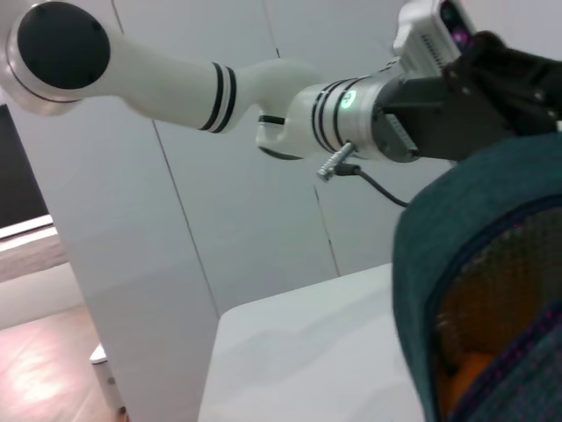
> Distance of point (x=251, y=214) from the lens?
141.0 centimeters.
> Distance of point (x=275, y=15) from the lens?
128.8 centimeters.
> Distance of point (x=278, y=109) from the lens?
55.6 centimeters.
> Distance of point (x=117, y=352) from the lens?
154.9 centimeters.
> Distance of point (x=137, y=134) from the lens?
136.4 centimeters.
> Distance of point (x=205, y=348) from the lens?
153.0 centimeters.
